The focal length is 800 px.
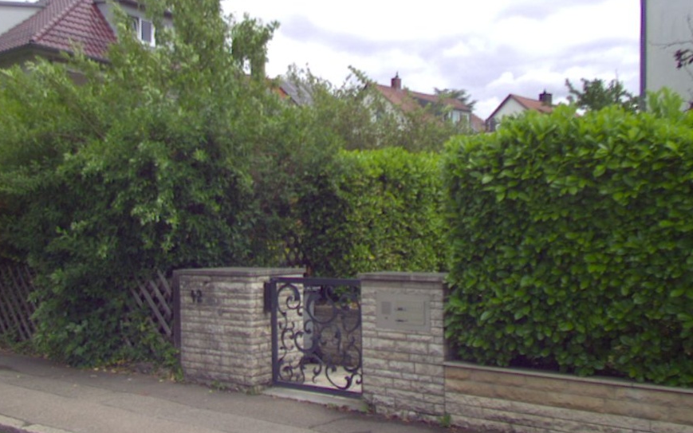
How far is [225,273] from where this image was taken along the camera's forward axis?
7.60m

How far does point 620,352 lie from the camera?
225 inches

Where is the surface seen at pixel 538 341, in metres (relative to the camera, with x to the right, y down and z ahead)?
(1.33, 0.86, 5.79)

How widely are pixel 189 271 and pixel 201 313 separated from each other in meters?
0.75

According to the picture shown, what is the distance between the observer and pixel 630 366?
18.5 ft

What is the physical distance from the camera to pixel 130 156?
7962 mm

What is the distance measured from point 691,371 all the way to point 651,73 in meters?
9.01

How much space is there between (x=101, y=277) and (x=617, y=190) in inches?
220

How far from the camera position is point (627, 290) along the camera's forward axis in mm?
5473

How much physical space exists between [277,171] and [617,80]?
2189cm

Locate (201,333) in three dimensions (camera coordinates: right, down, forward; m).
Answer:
(-1.44, 1.13, 7.76)

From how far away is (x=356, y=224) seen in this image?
9419 mm

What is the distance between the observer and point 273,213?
31.6ft

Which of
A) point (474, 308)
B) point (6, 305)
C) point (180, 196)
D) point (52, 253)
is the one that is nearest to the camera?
point (474, 308)

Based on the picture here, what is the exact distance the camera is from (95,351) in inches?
344

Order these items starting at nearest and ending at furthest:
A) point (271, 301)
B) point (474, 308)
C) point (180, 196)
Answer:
point (474, 308)
point (271, 301)
point (180, 196)

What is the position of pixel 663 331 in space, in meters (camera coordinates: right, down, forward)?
(2.09, 0.75, 5.62)

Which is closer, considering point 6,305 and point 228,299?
point 228,299

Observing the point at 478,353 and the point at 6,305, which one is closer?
the point at 478,353

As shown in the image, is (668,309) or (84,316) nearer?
(668,309)

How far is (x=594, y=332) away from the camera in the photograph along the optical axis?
5.63 meters

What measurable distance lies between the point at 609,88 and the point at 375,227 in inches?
803

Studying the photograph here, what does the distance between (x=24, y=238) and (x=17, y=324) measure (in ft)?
3.86
